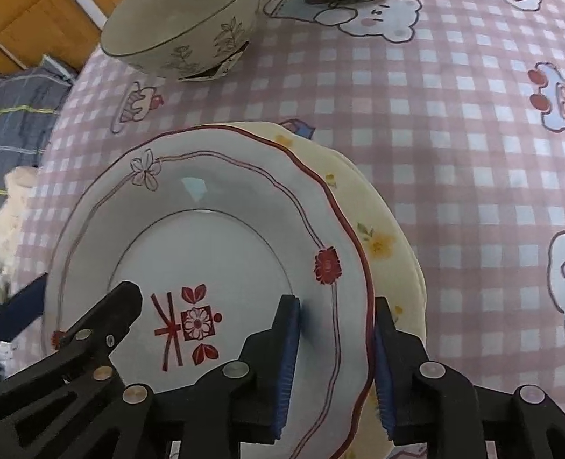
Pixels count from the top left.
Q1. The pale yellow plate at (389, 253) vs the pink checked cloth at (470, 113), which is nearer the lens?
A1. pale yellow plate

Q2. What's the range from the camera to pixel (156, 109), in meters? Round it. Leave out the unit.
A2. 0.24

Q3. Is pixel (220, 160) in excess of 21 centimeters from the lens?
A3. no

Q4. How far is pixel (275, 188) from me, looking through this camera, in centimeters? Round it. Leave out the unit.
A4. 13

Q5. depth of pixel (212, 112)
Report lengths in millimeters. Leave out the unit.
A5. 226

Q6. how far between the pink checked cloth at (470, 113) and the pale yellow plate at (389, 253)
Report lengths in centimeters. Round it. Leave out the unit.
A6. 12

